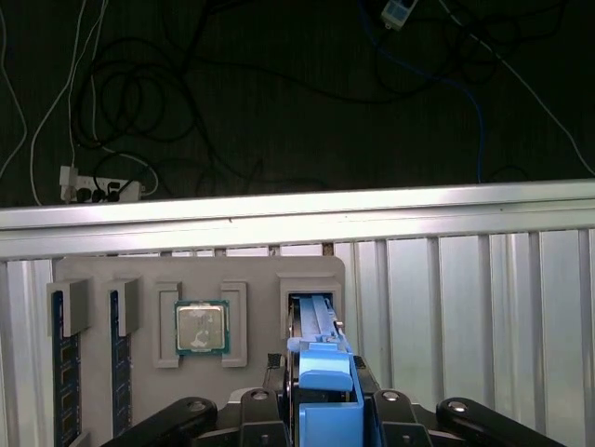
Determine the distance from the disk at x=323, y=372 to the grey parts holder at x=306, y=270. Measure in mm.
146mm

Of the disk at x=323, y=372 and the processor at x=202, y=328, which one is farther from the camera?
the processor

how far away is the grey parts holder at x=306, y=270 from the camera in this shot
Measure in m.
0.266m

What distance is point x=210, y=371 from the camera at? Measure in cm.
26.6cm

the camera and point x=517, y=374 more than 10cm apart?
yes

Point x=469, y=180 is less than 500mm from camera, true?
no

